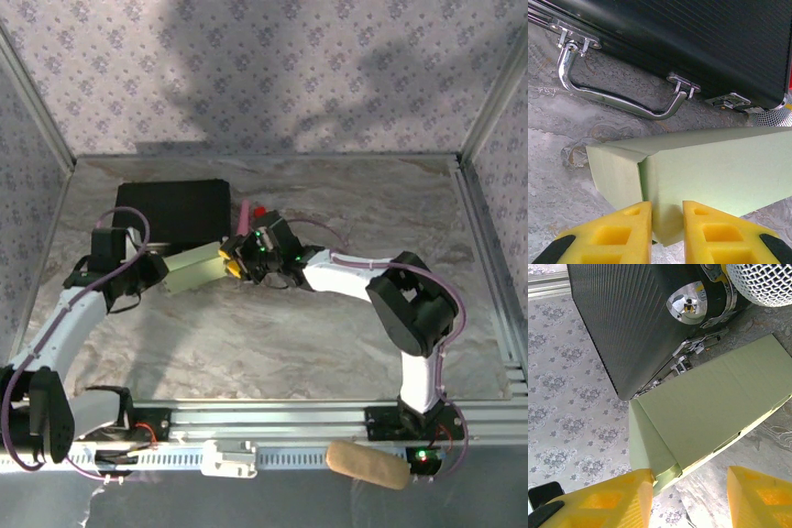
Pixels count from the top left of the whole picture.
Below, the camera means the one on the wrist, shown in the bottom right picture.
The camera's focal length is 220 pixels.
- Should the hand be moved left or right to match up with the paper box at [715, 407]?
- For the paper box at [715, 407], it's right.
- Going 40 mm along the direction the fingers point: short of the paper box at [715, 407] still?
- Nope.
